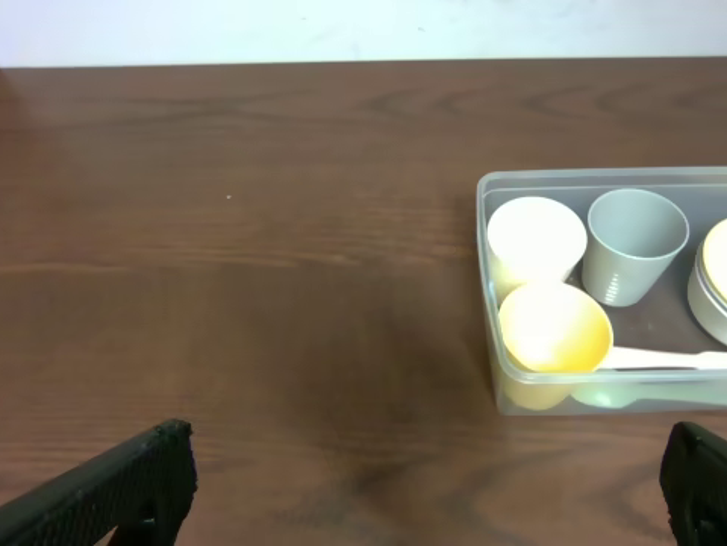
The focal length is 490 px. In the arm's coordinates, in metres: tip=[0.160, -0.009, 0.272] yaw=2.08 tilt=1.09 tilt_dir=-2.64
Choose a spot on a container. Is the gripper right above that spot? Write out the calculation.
Container: pixel (502, 378)
Where the gripper would land: below the image
Error right in the image: about 0.056 m
Error up in the image: about 0.108 m
Image right, in the arm's axes = (cos(yaw), sin(yaw)) = (cos(2.08), sin(2.08)) = (-0.487, 0.873)
Image up, in the arm's axes = (-sin(yaw), cos(yaw)) = (-0.873, -0.487)
Move = error right * image right + error up * image up = 0.056 * (-0.487, 0.873) + 0.108 * (-0.873, -0.487) = (-0.122, -0.004) m
New position = tip + move = (0.160, -0.009) + (-0.122, -0.004) = (0.038, -0.013) m
Distance to move = sqrt((-0.122)^2 + (-0.004)^2) = 0.122 m
Lined up (within 0.02 m)? 0.122 >= 0.02, so no
